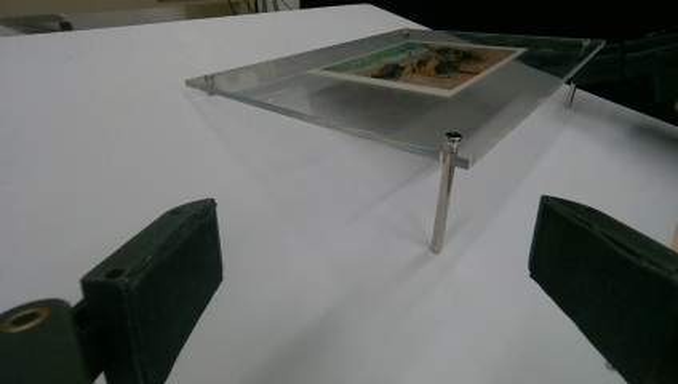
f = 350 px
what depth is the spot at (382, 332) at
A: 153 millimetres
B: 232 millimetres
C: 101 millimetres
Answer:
A
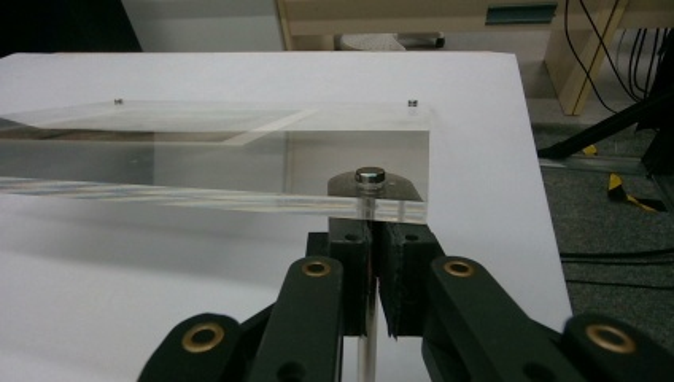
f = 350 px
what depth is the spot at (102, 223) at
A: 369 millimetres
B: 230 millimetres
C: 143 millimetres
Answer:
B
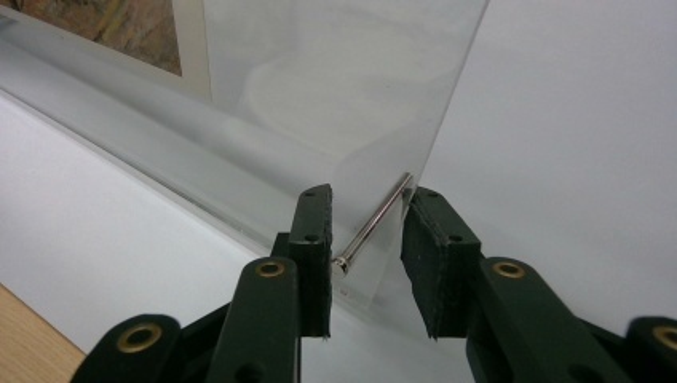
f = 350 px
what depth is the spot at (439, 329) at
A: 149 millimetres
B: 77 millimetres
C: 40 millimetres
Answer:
B
